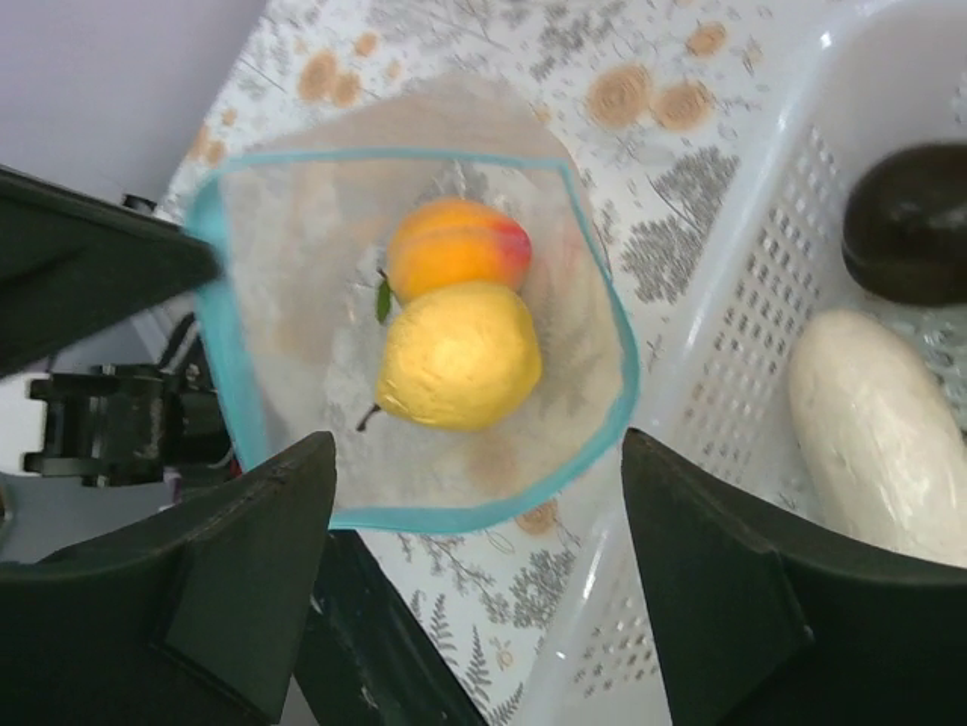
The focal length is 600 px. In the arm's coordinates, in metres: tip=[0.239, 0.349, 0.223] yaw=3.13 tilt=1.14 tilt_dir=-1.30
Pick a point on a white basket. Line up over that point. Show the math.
White basket: pixel (878, 79)
Where the gripper would land: (676, 465)
Error right in the image: about 0.102 m
Error up in the image: about 0.135 m
Image right, in the arm's axes = (cos(yaw), sin(yaw)) = (cos(3.13), sin(3.13)) = (-1.000, 0.012)
Image up, in the arm's axes = (-sin(yaw), cos(yaw)) = (-0.012, -1.000)
Move = error right * image right + error up * image up = 0.102 * (-1.000, 0.012) + 0.135 * (-0.012, -1.000) = (-0.104, -0.134) m
New position = tip + move = (0.239, 0.349) + (-0.104, -0.134) = (0.135, 0.215) m
Distance to move = sqrt((-0.104)^2 + (-0.134)^2) = 0.170 m
Lined up before the move (within 0.02 m)? 0.170 >= 0.02, so no
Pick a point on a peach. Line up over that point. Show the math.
Peach: pixel (455, 241)
Where the gripper would land: (676, 465)
Error right in the image: about -0.081 m
Error up in the image: about 0.111 m
Image right, in the arm's axes = (cos(yaw), sin(yaw)) = (cos(3.13), sin(3.13)) = (-1.000, 0.012)
Image up, in the arm's axes = (-sin(yaw), cos(yaw)) = (-0.012, -1.000)
Move = error right * image right + error up * image up = -0.081 * (-1.000, 0.012) + 0.111 * (-0.012, -1.000) = (0.080, -0.112) m
New position = tip + move = (0.239, 0.349) + (0.080, -0.112) = (0.319, 0.237) m
Distance to move = sqrt(0.080^2 + (-0.112)^2) = 0.138 m
Lined up before the move (within 0.02 m)? 0.138 >= 0.02, so no
